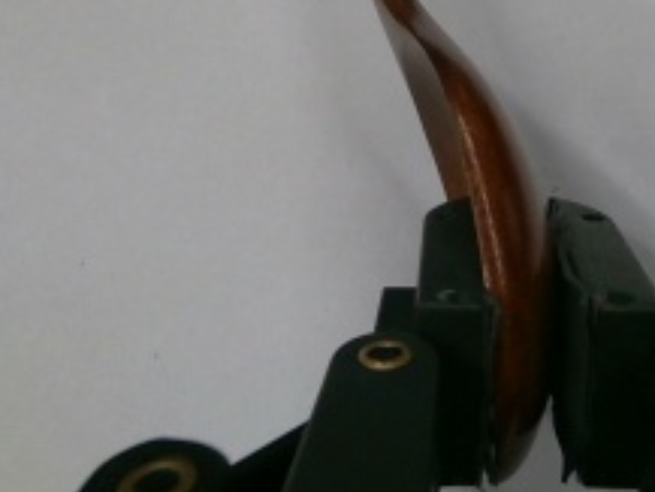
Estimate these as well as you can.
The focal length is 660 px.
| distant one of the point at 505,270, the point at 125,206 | The point at 125,206. |
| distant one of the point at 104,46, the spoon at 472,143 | The point at 104,46. |
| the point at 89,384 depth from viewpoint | 14.4 cm. |
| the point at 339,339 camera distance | 13.1 cm. |
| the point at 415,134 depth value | 14.2 cm. |
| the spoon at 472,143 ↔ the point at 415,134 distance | 6.0 cm. |
